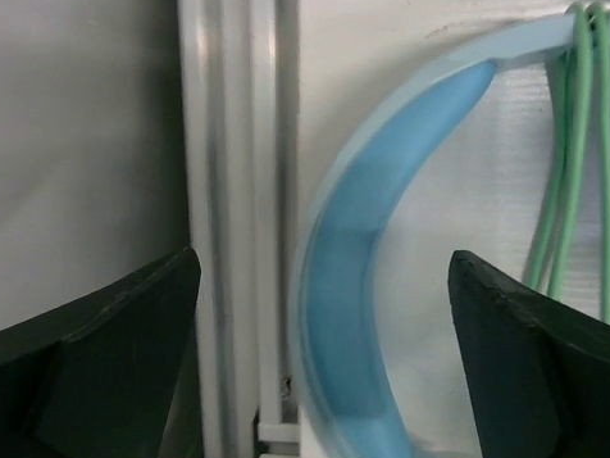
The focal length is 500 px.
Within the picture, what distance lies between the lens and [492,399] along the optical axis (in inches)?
4.26

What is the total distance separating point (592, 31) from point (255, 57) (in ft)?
0.412

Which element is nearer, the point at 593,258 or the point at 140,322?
the point at 140,322

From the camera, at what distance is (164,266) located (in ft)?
0.437

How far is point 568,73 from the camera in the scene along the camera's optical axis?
0.503ft

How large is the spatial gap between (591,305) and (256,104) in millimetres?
163

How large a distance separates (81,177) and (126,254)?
54mm

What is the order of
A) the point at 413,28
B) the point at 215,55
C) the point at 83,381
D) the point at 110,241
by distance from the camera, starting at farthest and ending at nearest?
the point at 110,241
the point at 215,55
the point at 413,28
the point at 83,381

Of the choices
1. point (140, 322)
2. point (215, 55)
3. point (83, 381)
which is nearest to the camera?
point (83, 381)

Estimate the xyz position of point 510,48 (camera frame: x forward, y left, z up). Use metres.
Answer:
(0.145, -0.063, 0.055)

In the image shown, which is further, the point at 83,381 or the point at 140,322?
the point at 140,322

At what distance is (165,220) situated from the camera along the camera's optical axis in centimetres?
30.4

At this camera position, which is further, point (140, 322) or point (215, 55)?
point (215, 55)

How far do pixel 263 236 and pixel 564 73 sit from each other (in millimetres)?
136

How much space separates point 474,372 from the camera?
12.2cm

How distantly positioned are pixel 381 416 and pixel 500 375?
91mm

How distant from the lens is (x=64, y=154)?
8.86 inches

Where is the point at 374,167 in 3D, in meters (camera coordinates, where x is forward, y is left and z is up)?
(0.162, -0.023, 0.020)

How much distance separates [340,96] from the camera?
0.630 feet

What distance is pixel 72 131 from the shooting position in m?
0.229

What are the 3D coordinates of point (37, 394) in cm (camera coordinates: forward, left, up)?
(7.8, 4.0, -2.5)

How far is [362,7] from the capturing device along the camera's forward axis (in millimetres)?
184

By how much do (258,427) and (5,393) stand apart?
210mm
